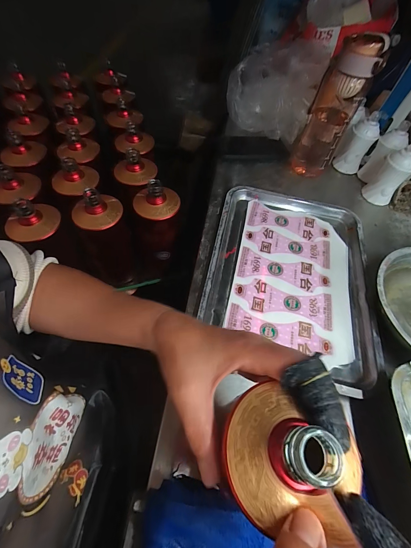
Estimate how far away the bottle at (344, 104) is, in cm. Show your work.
Edges: (374, 33), (297, 175)
Actual size ≈ 30.5 cm
Size in the image = √((374 - 297)² + (175 - 33)²) = 162 px
Focal length ≈ 260 px
Depth = focal length · actual size / size in the image = 260 · 30.5 / 162 = 49.0 cm
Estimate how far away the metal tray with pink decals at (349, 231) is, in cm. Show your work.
Edges: (198, 307), (382, 352)
Actual size ≈ 31.2 cm
Size in the image = √((382 - 198)² + (352 - 307)²) = 189 px
Depth = focal length · actual size / size in the image = 260 · 31.2 / 189 = 42.9 cm
